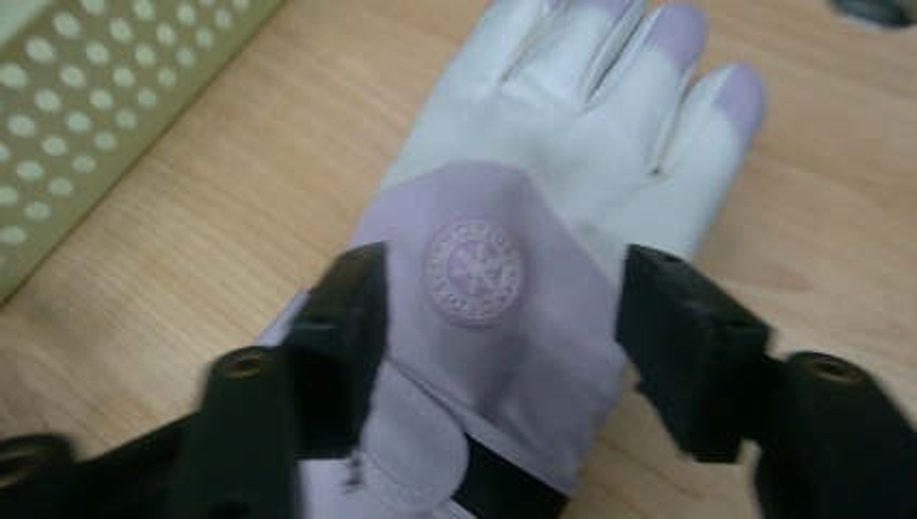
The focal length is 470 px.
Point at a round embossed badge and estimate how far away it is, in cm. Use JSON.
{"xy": [472, 264], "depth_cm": 11.0}
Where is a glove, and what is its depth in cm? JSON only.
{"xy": [572, 156], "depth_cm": 13.0}
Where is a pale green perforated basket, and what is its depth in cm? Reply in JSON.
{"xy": [109, 61], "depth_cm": 21.8}
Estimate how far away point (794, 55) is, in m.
0.23
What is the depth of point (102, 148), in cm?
23.6
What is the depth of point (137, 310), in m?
0.22
